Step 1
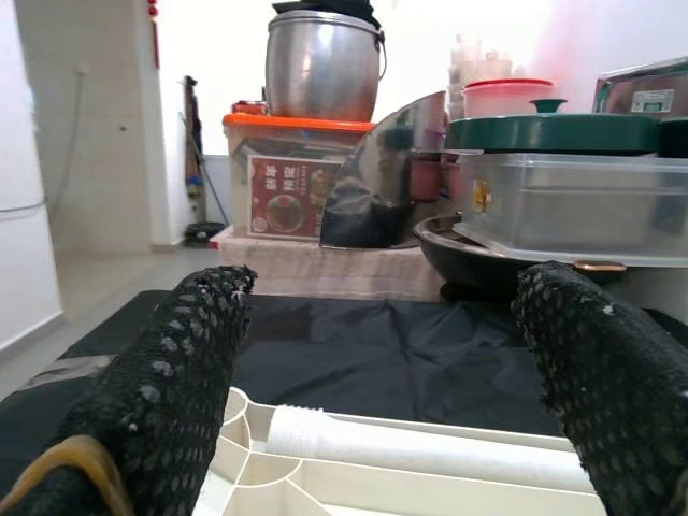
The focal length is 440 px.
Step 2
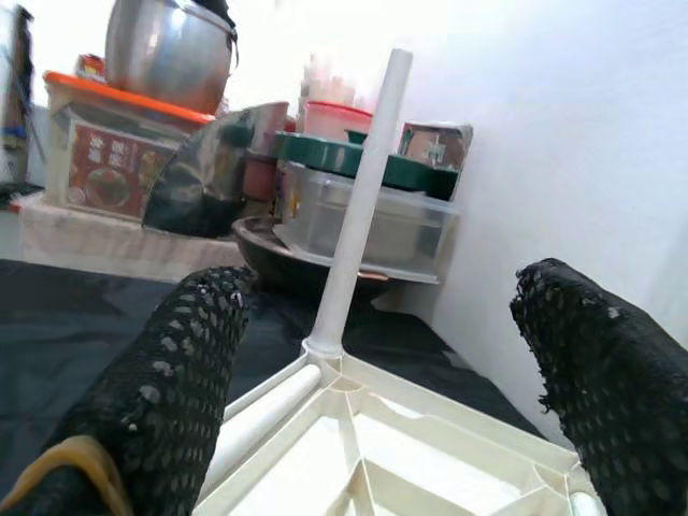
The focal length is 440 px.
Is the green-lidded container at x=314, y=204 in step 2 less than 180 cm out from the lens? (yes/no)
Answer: Yes.
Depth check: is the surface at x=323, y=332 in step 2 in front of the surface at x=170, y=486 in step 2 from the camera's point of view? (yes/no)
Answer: No.
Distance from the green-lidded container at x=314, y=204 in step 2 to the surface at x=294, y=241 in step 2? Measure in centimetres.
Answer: 8.8 cm.
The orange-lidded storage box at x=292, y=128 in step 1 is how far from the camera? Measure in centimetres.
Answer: 94.1 cm.
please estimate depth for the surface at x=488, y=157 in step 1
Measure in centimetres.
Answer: 67.5 cm.
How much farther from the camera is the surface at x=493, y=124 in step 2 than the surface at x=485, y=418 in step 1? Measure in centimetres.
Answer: 34.2 cm.
